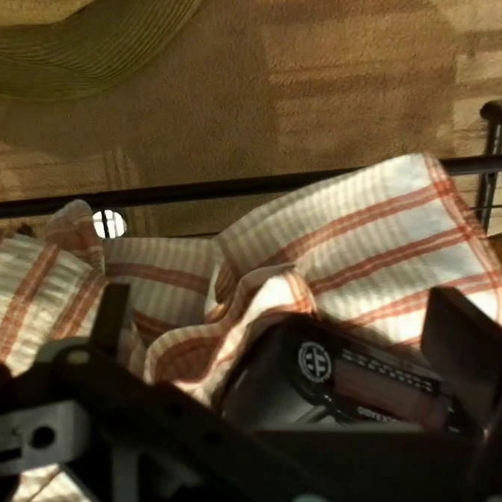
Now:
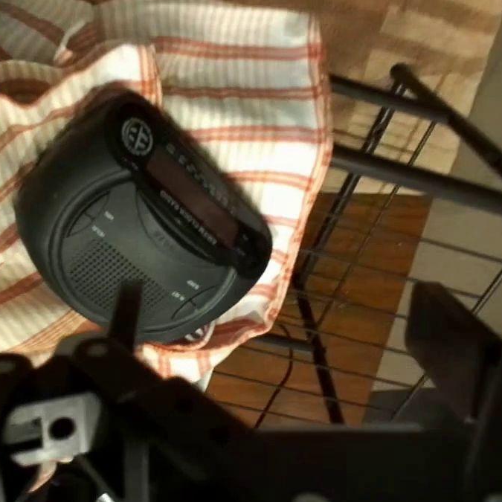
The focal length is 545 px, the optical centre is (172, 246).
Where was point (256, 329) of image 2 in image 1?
hidden
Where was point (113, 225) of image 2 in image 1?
hidden
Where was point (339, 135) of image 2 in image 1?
hidden
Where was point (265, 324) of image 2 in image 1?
hidden
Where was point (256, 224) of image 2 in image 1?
hidden
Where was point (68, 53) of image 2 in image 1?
[220, 307]
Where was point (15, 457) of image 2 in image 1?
on the gripper
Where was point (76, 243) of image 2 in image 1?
hidden
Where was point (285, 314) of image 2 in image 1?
hidden
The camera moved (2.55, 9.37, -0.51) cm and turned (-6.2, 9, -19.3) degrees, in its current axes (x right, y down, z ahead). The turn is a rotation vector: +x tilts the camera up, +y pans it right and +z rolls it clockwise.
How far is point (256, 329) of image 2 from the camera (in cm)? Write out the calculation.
In image 1: hidden, so can't triangulate
Depth ~ 36.5 cm
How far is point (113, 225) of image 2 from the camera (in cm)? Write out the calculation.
In image 1: hidden, so can't triangulate
Depth ~ 27.9 cm
